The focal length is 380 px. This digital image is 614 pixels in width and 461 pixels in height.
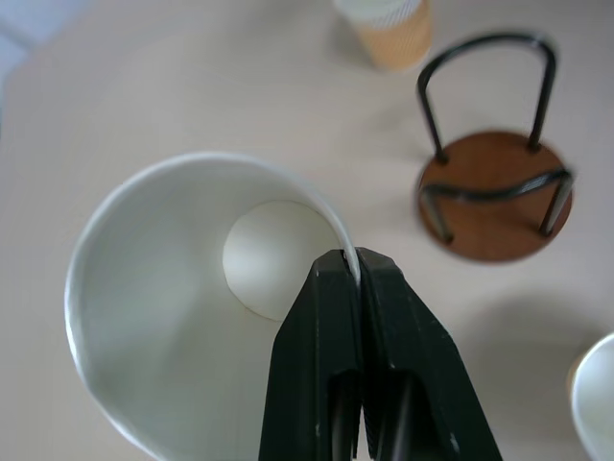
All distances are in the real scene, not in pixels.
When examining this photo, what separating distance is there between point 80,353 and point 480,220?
0.892 ft

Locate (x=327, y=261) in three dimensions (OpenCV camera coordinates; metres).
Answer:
(0.004, 0.006, 0.082)

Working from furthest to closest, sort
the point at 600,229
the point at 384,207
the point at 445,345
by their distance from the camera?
the point at 384,207 > the point at 600,229 > the point at 445,345

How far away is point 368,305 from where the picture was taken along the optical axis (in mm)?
71

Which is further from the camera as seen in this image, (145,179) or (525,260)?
(525,260)

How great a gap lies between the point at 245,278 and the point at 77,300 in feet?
0.250

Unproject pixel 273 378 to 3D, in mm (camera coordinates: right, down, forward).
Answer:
(-6, 24, 61)

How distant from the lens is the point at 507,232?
274mm

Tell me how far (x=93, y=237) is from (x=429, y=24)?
32.0 cm

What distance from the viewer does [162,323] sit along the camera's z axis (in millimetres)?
118

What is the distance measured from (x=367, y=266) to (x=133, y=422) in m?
0.063

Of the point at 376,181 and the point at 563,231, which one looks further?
the point at 376,181

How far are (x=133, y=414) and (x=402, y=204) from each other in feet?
0.873

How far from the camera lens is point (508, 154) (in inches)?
11.12

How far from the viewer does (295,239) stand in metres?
0.147

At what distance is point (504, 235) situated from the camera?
0.275m

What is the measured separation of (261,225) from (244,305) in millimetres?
36

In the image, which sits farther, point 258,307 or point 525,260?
point 525,260

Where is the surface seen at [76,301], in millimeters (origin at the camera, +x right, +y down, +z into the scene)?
(-53, 16, 85)

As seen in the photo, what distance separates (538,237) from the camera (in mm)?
265

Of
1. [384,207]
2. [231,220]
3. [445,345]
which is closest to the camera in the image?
[445,345]

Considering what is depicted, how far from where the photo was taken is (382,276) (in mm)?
76

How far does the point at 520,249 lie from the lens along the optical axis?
269mm
